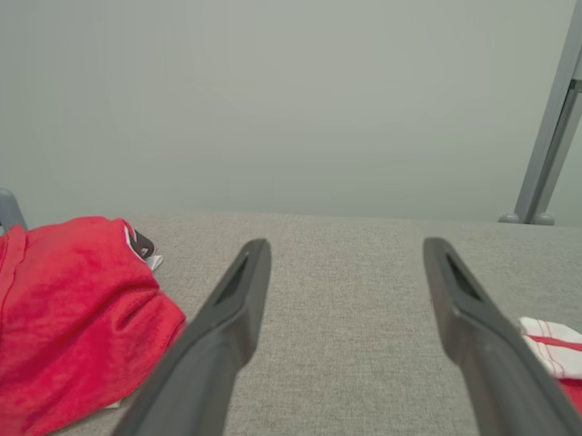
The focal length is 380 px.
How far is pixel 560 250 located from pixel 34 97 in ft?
2.652

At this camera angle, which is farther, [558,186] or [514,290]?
[558,186]

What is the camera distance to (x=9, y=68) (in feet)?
2.242

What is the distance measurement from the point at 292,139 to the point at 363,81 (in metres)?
0.154

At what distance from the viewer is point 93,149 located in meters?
0.735

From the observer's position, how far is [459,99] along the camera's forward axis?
60.0 centimetres

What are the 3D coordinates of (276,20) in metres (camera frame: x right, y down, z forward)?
(-0.021, -0.297, 0.591)

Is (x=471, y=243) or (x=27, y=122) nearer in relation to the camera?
(x=471, y=243)

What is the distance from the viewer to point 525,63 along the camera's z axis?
559 millimetres

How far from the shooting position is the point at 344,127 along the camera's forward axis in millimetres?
652

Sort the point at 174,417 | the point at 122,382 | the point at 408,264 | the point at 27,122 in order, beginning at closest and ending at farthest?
the point at 174,417, the point at 122,382, the point at 408,264, the point at 27,122

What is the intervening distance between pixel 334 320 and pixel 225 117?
491 mm

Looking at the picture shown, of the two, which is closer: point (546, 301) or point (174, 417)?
point (174, 417)

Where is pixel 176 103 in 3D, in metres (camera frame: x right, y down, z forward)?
(-0.184, -0.188, 0.673)

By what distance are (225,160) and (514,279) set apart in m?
0.531

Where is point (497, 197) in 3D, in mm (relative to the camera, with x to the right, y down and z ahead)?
(386, -38, 671)

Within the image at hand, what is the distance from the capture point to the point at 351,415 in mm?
202

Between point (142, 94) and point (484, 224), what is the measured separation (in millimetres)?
567

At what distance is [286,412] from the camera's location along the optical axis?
0.682 feet

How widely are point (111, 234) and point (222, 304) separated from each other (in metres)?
0.221

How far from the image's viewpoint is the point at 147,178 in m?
0.747

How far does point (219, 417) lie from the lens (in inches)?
2.84

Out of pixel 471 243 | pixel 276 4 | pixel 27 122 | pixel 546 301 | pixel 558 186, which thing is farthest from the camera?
pixel 27 122
